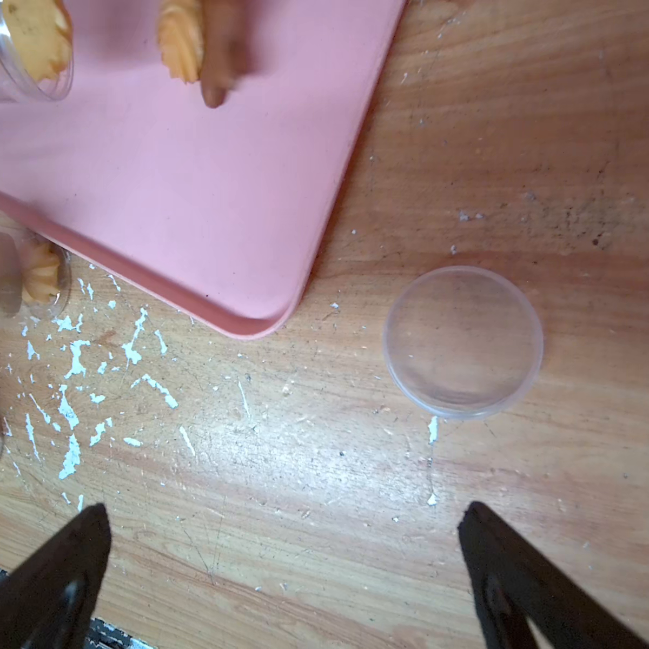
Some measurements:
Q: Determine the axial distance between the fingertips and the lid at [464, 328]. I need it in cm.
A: Roughly 8.6 centimetres ahead of the tips.
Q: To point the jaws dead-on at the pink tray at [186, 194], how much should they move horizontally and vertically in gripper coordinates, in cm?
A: You'd move 6.2 centimetres to the left and 5.1 centimetres up.
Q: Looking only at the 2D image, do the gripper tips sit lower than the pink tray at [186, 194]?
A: Yes.
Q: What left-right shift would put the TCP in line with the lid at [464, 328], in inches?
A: Probably 3.2 inches to the right.
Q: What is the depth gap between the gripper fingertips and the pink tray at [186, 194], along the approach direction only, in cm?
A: Estimated 16.3 centimetres.
